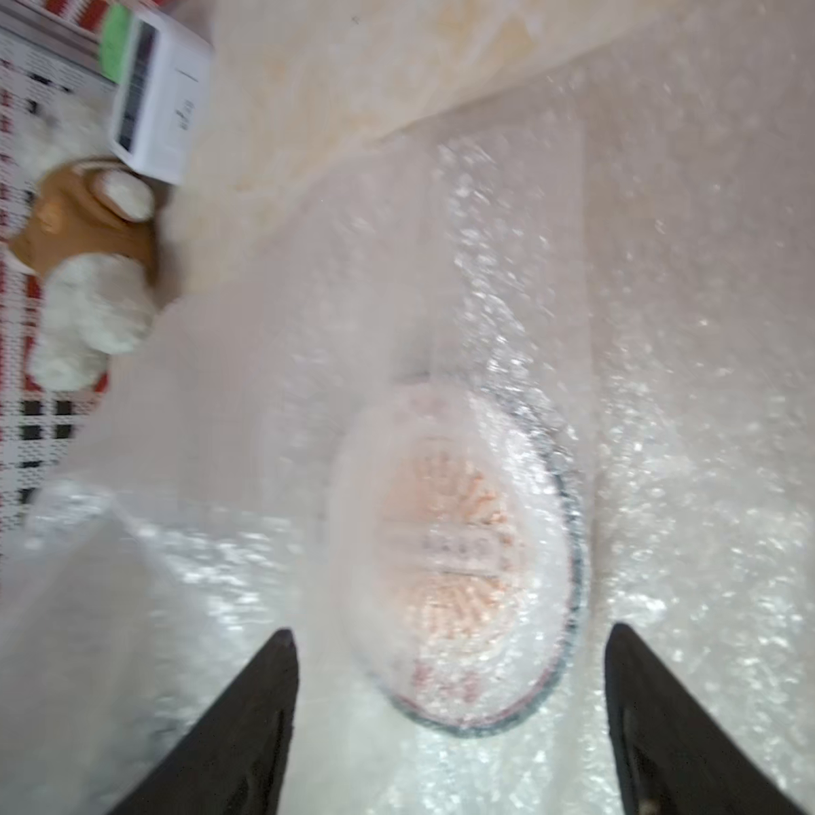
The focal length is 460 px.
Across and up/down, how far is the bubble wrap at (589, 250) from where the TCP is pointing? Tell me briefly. The move is 7.0 centimeters to the right and 5.1 centimeters up.
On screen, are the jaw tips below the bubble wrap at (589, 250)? Yes.
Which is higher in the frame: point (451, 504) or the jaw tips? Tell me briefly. Point (451, 504) is higher in the frame.
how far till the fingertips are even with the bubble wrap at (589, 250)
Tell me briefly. Roughly 16.3 centimeters ahead of the tips.
